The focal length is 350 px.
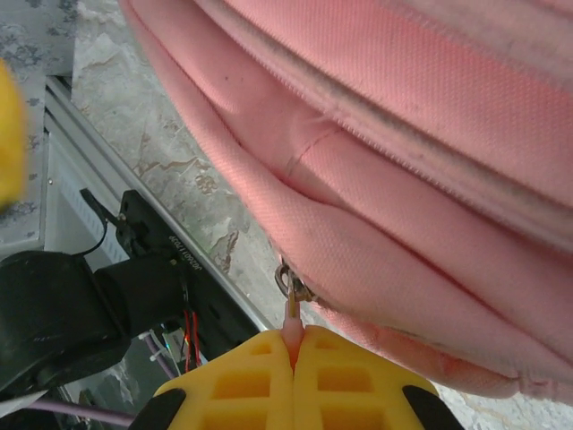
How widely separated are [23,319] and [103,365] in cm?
6.3

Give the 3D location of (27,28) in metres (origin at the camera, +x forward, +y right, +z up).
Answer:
(0.381, -0.286, 0.206)

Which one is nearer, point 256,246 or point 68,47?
point 256,246

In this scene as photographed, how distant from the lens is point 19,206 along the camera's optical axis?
51.0 cm

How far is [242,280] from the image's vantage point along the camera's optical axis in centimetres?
27.3

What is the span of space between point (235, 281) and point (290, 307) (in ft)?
0.629

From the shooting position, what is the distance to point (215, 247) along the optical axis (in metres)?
0.285

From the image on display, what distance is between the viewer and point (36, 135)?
0.463m

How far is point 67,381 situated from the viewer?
0.719ft

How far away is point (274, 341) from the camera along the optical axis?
8.3 centimetres

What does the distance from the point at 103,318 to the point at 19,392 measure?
0.184 feet

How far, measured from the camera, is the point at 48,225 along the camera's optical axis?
1.764 ft

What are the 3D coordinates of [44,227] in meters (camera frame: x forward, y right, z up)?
(0.547, -0.385, -0.018)

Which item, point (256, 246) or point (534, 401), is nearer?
point (534, 401)

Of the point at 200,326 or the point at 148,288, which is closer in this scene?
the point at 148,288

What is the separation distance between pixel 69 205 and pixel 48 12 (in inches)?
9.04

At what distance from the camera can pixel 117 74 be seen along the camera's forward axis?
0.325 metres

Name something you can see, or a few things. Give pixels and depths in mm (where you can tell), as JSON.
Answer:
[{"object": "aluminium rail", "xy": [76, 134], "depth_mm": 404}, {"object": "table", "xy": [170, 152], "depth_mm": 297}, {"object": "student bag", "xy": [412, 161]}, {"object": "black arm link", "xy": [54, 322], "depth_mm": 209}]
